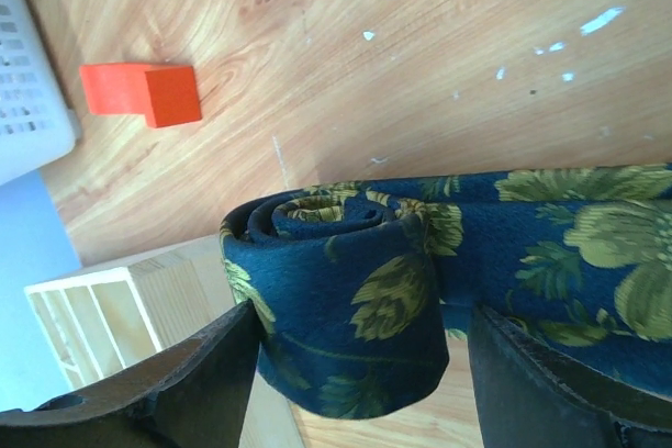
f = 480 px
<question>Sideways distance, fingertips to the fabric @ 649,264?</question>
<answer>About 2.5 in to the right, I think.</answer>
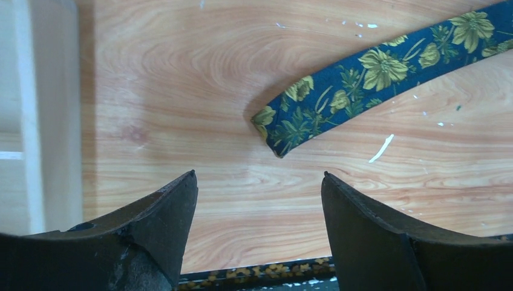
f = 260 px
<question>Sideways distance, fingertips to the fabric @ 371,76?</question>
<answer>About 3.4 in to the right, I think.</answer>
